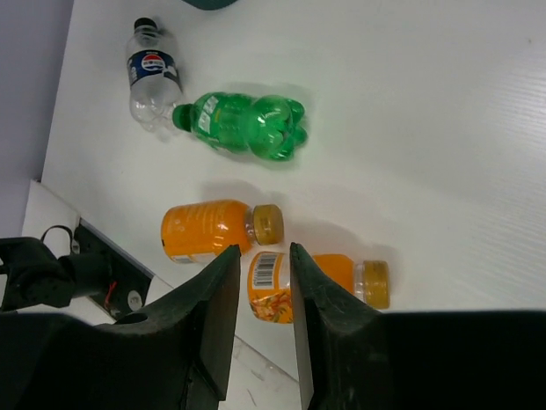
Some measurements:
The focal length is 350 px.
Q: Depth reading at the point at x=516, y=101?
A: 25.2 cm
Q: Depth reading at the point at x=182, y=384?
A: 6.1 cm
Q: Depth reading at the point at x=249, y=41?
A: 38.7 cm
